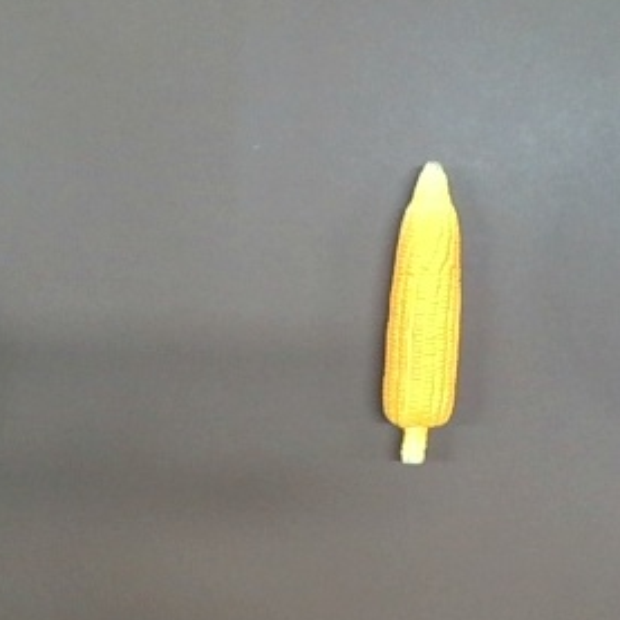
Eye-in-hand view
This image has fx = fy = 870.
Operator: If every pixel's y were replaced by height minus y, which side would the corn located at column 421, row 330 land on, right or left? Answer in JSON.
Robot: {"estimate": "right"}
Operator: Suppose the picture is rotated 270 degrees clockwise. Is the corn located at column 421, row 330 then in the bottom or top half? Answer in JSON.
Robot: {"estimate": "top"}
